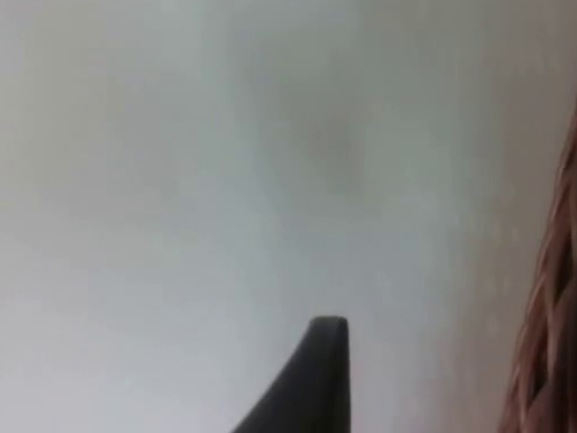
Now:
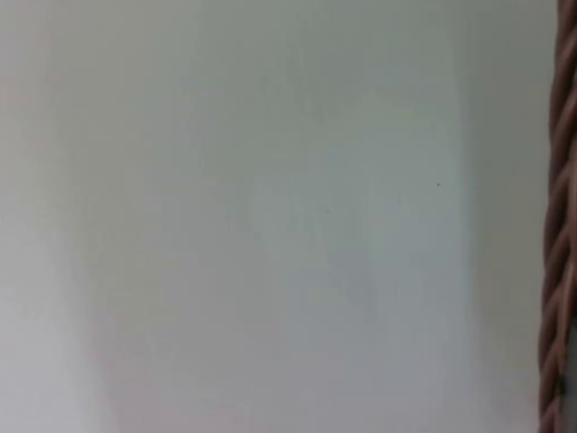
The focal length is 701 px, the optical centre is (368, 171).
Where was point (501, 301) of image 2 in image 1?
out of view
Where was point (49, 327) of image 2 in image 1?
out of view
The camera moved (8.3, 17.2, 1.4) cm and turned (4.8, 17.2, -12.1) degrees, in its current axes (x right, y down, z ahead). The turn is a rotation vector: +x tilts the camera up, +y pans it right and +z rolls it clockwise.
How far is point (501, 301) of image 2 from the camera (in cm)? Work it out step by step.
Same point in image 1: out of view, so can't triangulate
Estimated depth ~ 27.3 cm
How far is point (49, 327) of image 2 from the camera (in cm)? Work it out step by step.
Same point in image 1: out of view, so can't triangulate
Estimated depth ~ 20.4 cm
